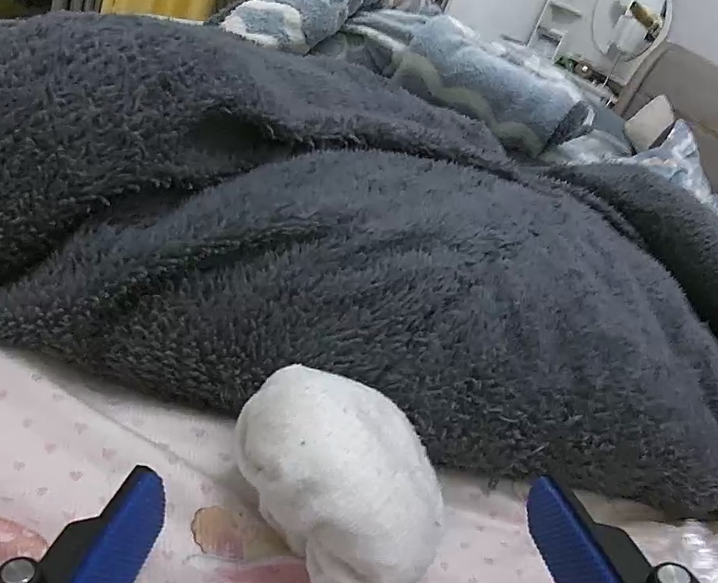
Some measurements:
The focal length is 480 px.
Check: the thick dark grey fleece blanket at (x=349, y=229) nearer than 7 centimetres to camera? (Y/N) N.
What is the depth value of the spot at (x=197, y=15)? ~149.3 centimetres.
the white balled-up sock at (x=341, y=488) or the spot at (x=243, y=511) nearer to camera The white balled-up sock at (x=341, y=488).
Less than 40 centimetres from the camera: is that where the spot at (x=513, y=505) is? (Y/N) Y.
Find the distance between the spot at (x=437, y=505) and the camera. ~12.4 centimetres.
